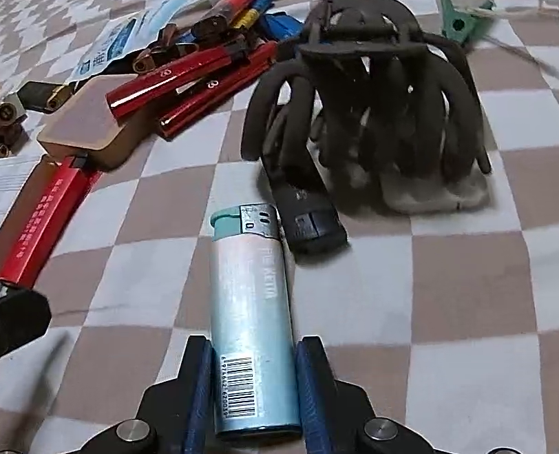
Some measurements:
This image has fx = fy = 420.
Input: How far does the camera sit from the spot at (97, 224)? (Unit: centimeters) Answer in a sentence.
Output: From where the picture was taken, the spot at (97, 224) is about 17.8 cm away.
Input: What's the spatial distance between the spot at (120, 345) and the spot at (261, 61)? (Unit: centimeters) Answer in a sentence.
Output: Measured in 3D, the distance from the spot at (120, 345) to the spot at (261, 61) is 15.7 cm.
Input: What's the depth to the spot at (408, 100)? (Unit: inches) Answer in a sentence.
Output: The depth of the spot at (408, 100) is 4.9 in.
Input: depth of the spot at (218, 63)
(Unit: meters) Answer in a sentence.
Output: The distance between the lens and the spot at (218, 63) is 0.206 m.
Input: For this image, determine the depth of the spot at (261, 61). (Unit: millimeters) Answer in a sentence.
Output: The distance from the camera to the spot at (261, 61) is 213 mm.
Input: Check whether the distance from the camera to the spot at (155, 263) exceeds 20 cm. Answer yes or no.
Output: No.
